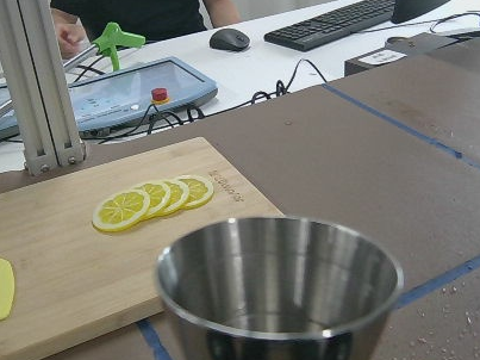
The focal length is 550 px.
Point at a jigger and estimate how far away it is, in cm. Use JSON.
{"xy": [278, 303], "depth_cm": 15.2}
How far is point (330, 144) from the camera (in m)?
0.673
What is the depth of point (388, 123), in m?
0.712
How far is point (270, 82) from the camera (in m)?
1.139
